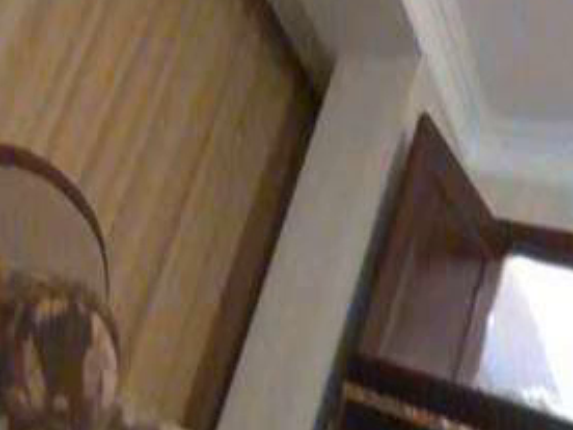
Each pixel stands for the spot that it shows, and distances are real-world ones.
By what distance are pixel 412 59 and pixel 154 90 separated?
3.878 feet

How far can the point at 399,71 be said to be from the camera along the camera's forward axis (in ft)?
10.41

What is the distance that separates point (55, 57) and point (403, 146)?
4.968 ft

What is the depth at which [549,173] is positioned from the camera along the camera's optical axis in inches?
138.21

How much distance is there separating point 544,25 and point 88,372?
2.34m

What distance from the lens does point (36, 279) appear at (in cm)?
166.1

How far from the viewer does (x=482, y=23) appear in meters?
3.25

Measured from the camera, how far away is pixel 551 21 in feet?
10.00

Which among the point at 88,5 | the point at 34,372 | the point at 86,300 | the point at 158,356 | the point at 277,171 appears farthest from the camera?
the point at 277,171

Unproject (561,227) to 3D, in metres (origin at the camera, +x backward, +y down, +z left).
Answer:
(-3.387, 0.051, -1.379)

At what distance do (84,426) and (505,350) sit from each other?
2.29 meters

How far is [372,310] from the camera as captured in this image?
270.0 cm

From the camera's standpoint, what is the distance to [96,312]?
70.98 inches

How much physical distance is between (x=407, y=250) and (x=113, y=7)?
144.1 cm

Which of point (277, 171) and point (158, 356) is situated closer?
point (158, 356)

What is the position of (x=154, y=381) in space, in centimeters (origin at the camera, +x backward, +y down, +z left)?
(-329.0, 61.6, 65.2)

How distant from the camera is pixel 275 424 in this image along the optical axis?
291.4cm

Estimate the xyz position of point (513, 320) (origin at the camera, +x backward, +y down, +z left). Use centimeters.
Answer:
(-336.5, 40.2, -113.9)

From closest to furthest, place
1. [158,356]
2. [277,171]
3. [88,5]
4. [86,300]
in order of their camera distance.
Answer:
[86,300], [88,5], [158,356], [277,171]

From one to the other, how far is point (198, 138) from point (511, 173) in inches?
65.50

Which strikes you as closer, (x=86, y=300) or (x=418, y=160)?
(x=86, y=300)

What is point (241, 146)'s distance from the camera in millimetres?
3549

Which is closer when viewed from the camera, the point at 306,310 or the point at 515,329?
the point at 306,310
